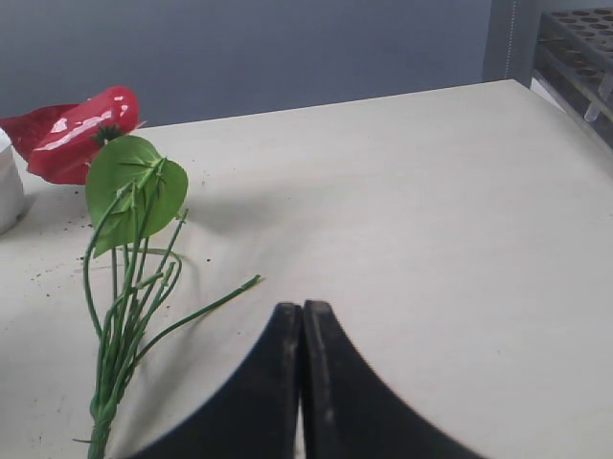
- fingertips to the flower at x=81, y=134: 0.381 m
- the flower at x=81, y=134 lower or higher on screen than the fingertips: higher
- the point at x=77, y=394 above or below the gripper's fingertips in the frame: below
